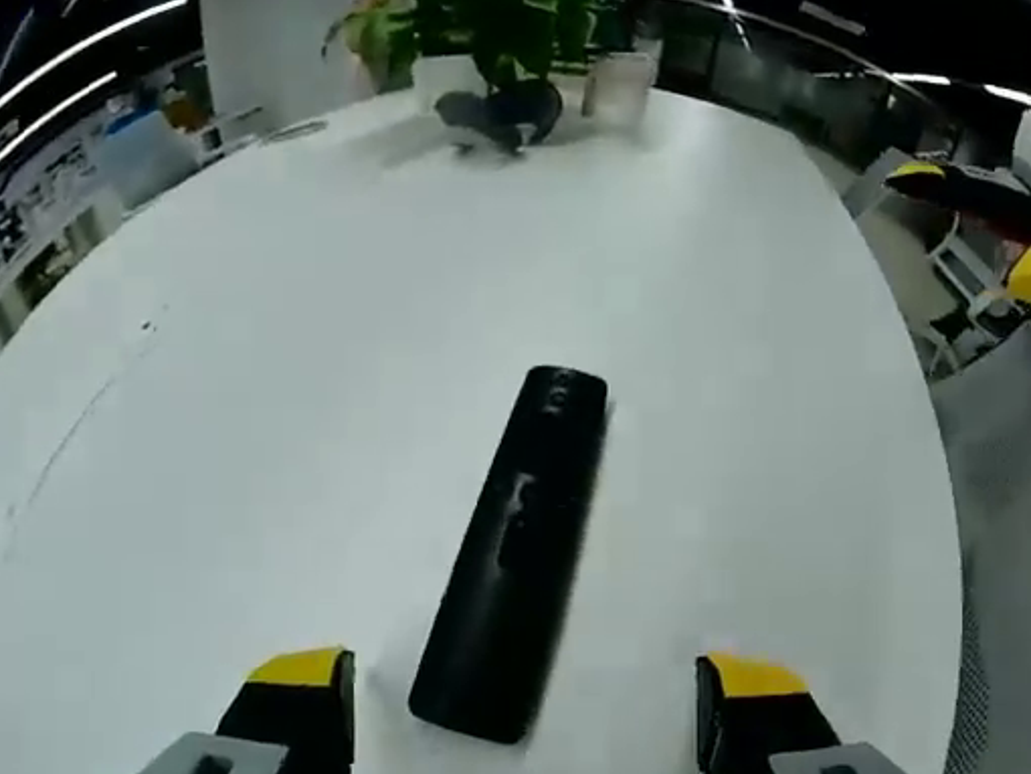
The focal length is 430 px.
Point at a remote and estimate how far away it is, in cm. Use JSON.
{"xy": [516, 550], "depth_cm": 14.8}
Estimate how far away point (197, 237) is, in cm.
34.0
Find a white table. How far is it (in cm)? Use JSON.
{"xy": [227, 429], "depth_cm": 19.2}
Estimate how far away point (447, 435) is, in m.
0.195
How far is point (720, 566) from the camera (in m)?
0.163
